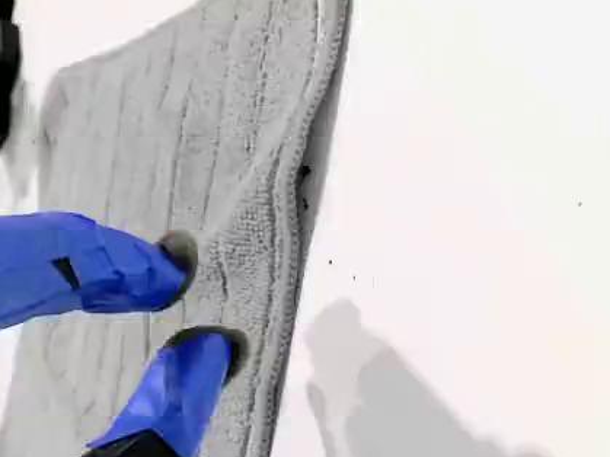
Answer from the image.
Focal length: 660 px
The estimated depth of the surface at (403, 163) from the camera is 5.5 inches.
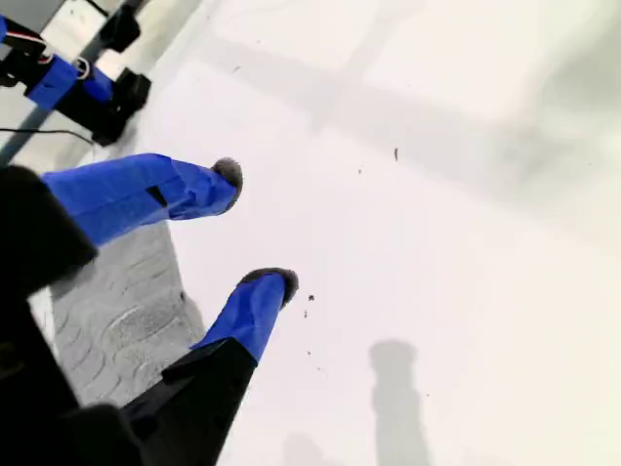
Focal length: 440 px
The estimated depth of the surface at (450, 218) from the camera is 7.7 inches.
